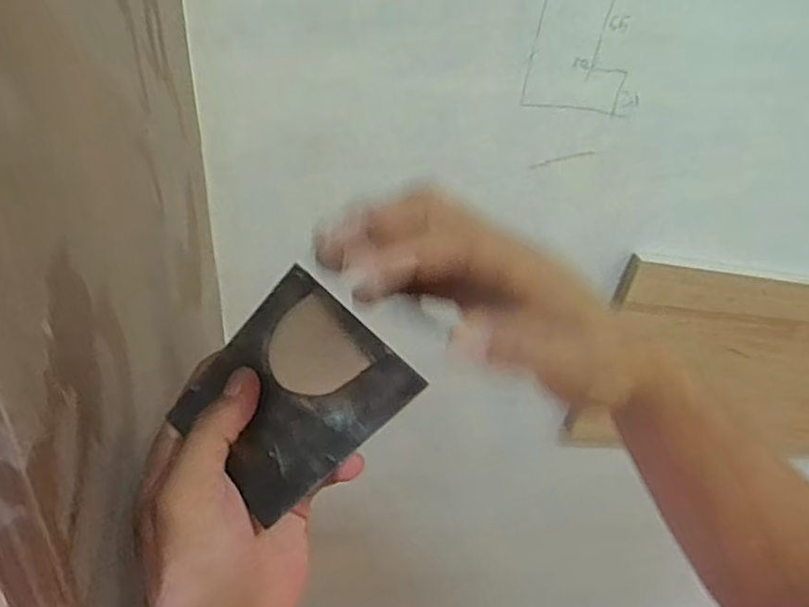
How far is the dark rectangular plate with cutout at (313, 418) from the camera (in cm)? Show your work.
Edge pixels: (403, 359), (252, 520)
Real size ≈ 10.8 cm
Size in pixels = sqrt((403 - 252)^2 + (520 - 359)^2) = 221 px
Focal length ≈ 630 px
Distance from the camera = focal length * real size / size in pixels = 630 * 10.8 / 221 = 30.8 cm
